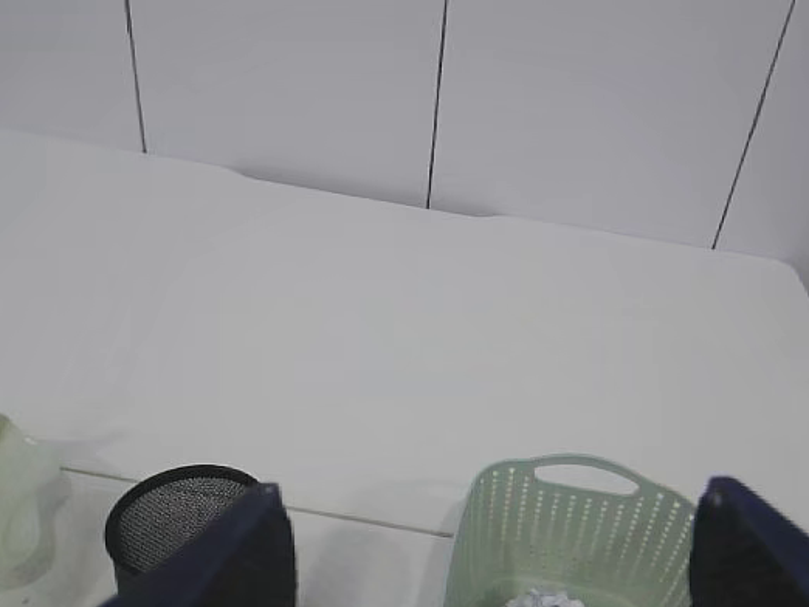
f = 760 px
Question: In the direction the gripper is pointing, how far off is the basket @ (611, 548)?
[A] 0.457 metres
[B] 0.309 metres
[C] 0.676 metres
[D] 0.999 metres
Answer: B

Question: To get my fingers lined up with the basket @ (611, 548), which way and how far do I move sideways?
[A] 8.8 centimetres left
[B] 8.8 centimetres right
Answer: B

